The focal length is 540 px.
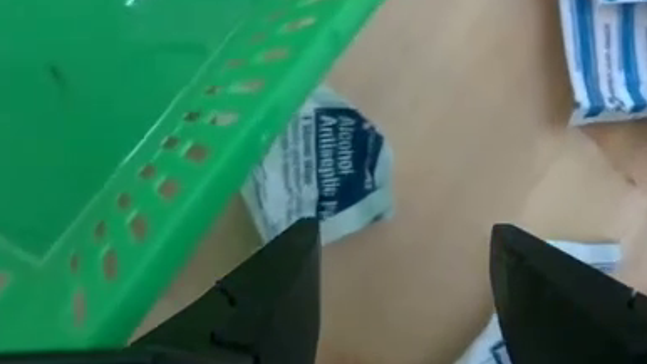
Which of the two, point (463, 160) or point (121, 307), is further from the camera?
point (463, 160)

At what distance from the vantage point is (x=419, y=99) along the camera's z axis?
0.476 feet

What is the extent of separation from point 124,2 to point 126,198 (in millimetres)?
46

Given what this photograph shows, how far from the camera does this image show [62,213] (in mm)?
120

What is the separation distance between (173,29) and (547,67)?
10.7 cm

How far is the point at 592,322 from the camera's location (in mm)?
67

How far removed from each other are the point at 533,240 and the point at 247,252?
2.66 inches

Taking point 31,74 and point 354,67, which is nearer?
point 31,74

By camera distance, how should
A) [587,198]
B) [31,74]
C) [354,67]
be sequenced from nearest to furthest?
[31,74], [354,67], [587,198]

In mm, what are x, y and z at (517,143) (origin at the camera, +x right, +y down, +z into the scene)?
(57, -11, 155)

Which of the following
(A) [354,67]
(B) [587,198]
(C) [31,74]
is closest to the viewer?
(C) [31,74]

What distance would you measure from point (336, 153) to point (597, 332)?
0.260 feet

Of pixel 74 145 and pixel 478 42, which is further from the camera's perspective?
pixel 478 42

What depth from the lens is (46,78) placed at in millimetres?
118

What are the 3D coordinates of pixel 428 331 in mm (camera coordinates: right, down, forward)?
(29, 40, 148)

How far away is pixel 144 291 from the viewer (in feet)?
0.240

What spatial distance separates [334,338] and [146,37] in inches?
3.36

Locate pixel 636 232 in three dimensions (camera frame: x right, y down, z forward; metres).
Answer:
(0.101, 0.016, 0.169)

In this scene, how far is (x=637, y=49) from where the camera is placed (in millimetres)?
160

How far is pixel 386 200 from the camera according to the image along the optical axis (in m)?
0.139

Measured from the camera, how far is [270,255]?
9.0cm

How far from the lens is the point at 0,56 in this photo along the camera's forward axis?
11.6 cm

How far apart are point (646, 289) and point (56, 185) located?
173 mm
